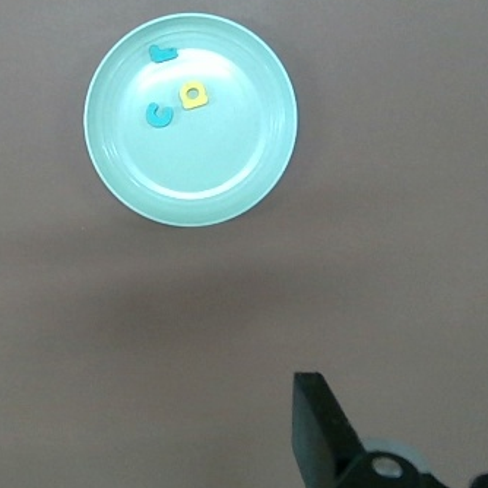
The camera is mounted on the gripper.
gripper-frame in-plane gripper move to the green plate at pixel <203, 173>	4.8 cm to the right; 2.6 cm up.
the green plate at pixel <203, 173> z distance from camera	55.2 cm.
